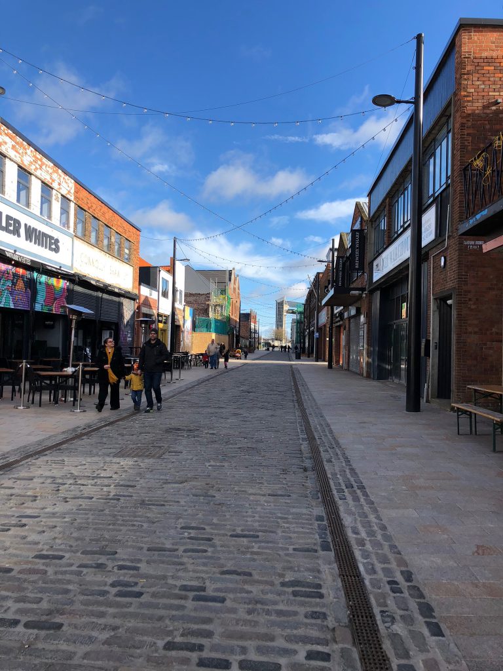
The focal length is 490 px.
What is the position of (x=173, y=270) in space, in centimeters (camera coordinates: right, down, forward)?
(-494, -411, 3095)

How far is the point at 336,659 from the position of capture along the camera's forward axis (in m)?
2.41

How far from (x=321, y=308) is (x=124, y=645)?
46.3m

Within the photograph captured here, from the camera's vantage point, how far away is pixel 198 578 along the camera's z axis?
3.19 meters

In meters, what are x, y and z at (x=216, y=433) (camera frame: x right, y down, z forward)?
(-0.60, 1.66, 8.26)

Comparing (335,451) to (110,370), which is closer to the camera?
(335,451)

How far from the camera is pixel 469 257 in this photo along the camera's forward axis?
10.6m

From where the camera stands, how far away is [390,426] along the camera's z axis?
8.91 meters

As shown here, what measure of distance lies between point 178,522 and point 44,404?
8.57 meters

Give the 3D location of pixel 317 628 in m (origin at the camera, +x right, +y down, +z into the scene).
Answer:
(0.37, 1.61, 2.68)

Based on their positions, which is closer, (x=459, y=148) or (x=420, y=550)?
(x=420, y=550)

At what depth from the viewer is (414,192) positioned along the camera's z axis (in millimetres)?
10477

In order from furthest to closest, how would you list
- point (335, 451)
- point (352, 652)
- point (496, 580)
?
point (335, 451) > point (496, 580) > point (352, 652)

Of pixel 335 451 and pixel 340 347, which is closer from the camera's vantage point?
pixel 335 451

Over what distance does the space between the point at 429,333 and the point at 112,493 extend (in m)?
9.87

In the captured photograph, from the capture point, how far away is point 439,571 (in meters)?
3.28

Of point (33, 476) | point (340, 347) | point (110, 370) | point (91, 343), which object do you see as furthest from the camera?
point (340, 347)

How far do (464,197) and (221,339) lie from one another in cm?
4463

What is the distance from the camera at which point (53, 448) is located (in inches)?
272

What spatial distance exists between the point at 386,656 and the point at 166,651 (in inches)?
43.5

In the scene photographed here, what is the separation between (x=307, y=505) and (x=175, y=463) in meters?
2.09

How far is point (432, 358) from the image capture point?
12.4 meters

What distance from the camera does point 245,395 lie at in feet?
46.7
